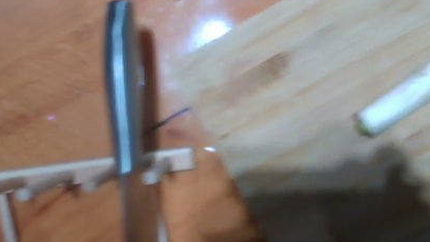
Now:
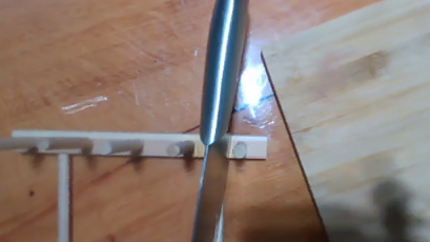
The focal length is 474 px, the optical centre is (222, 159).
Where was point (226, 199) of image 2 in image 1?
[165, 211]
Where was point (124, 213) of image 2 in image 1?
[70, 238]
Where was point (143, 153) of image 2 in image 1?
[75, 181]
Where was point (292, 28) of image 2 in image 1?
[198, 41]
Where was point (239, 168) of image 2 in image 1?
[171, 180]
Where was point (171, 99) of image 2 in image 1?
[95, 125]
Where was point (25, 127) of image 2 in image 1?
out of view
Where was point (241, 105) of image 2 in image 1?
[162, 120]
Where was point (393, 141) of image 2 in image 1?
[306, 134]
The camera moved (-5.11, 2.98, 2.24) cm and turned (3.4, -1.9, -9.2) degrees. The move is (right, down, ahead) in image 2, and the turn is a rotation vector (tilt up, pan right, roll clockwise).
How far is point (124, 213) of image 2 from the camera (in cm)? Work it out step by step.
In image 1: (70, 238)
Lens distortion: small
With the camera's turn undone = (70, 238) rotated by (-3.4, 1.9, 9.2) degrees = (73, 242)
Disparity in x = 73 - 124 = -51 px
Pixels from centre = 73 - 222 = -149 px
Depth = (focal length * move right - pixels from centre * move ahead) / disparity = (474 * (-5.11) - (-149) * 2.24) / (-51) = (-2422.14 - (-333.76)) / (-51) = -2088.38 / (-51) = 40.9 cm
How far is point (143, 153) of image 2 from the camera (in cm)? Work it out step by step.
In image 1: (75, 181)
Lens distortion: small
With the camera's turn undone = (75, 181) rotated by (-3.4, 1.9, 9.2) degrees = (88, 186)
Disparity in x = 88 - 143 = -55 px
Pixels from centre = 88 - 222 = -134 px
Depth = (focal length * move right - pixels from centre * move ahead) / disparity = (474 * (-5.11) - (-134) * 2.24) / (-55) = (-2422.14 - (-300.16)) / (-55) = -2121.98 / (-55) = 38.6 cm
